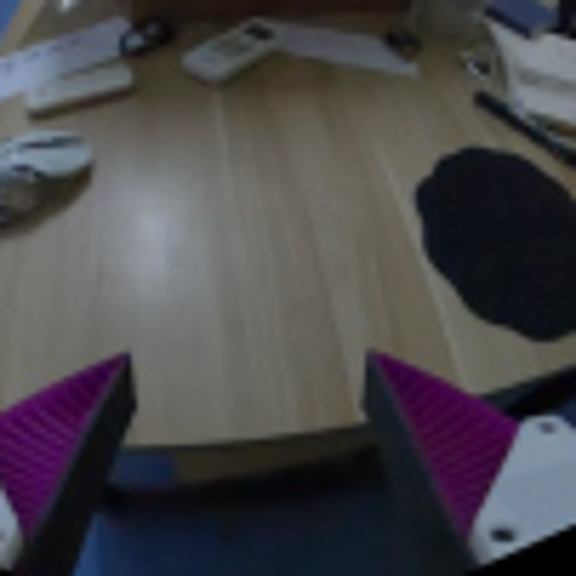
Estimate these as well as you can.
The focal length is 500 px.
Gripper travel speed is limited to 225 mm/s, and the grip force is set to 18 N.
1. Depth to the point at column 25, row 185, please. Use mm. Roughly is fine.
363 mm
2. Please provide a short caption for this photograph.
A two-fingered gripper faces a wooden desk with assorted items around its edges.
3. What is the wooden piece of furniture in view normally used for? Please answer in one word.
Working
4. How far is it from the worktop at column 259, row 248 over to the point at column 25, row 185 (mm)? Roughly is fine.
199 mm
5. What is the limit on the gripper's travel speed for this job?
225 mm/s
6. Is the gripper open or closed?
Open
